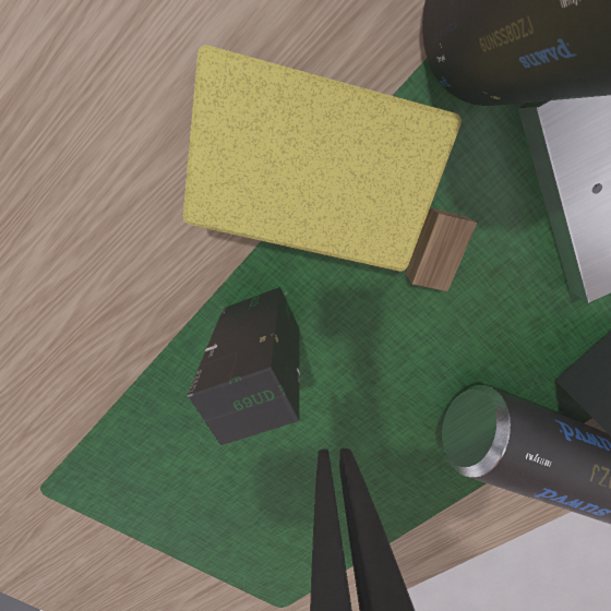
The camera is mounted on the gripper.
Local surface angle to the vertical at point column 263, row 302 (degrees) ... 0 degrees
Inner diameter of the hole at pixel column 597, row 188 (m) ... 0.005 m
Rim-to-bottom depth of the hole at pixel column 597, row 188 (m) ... 0.004 m
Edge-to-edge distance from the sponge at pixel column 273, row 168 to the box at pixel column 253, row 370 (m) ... 0.031 m
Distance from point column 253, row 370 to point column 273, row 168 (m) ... 0.082 m
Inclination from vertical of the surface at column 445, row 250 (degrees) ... 90 degrees
